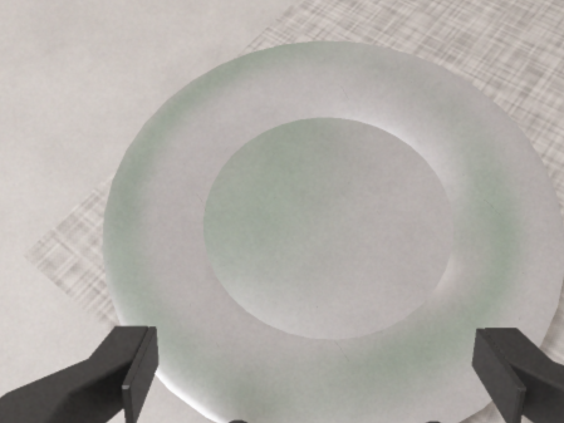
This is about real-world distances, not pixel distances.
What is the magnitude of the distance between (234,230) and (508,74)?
0.177m

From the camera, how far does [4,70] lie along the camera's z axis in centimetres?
31.3

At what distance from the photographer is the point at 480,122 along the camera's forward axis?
10.35 inches

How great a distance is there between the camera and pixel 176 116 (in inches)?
10.71

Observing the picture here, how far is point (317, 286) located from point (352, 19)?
0.175m

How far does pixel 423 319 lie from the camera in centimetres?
22.4

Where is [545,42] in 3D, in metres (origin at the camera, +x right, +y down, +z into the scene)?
(0.153, -0.098, 0.304)

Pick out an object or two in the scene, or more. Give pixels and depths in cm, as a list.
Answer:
- plate (330, 239): 24.6 cm

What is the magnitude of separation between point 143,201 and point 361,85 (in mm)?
129

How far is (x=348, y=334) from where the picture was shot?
0.224 m

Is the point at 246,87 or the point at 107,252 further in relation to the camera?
the point at 246,87

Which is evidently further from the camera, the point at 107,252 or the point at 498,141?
the point at 498,141

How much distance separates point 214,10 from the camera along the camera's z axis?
33.0 cm

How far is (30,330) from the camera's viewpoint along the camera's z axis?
0.236 m

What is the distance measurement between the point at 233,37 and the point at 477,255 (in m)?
0.191

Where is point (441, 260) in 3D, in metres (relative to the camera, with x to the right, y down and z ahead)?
(0.072, 0.022, 0.239)

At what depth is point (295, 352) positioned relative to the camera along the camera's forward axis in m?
0.219
